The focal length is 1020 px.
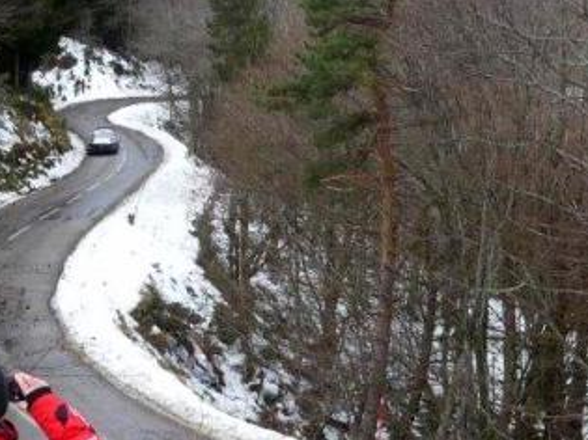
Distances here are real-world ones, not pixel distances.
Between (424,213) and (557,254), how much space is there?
336cm

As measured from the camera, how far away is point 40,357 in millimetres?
18037

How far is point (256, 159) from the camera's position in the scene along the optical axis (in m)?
23.7

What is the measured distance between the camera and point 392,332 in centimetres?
2192

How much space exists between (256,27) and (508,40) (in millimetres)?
17820

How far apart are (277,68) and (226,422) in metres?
13.0

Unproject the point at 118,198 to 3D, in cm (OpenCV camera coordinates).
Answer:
(-558, -68, 3214)

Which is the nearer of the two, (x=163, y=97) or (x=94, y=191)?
(x=94, y=191)

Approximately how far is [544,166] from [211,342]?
10736 mm

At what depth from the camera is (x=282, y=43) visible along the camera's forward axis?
28.2m

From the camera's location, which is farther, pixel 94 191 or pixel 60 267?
pixel 94 191

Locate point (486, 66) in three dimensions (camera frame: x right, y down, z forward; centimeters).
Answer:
(314, -258, 1768)

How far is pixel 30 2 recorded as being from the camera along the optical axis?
35.7 metres

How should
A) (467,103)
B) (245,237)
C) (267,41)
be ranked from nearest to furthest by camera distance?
(467,103), (245,237), (267,41)

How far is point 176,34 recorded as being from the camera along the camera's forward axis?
43967mm

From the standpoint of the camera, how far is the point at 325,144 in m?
18.5

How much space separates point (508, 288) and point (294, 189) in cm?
707

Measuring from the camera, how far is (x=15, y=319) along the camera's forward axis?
20.1m

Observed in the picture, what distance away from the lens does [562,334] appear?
1832cm

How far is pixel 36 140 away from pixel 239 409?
17622 millimetres

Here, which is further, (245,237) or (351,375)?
(245,237)

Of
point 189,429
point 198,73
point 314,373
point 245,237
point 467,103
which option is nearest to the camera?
point 189,429

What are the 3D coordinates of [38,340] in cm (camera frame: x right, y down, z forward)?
(-484, 230, 1898)
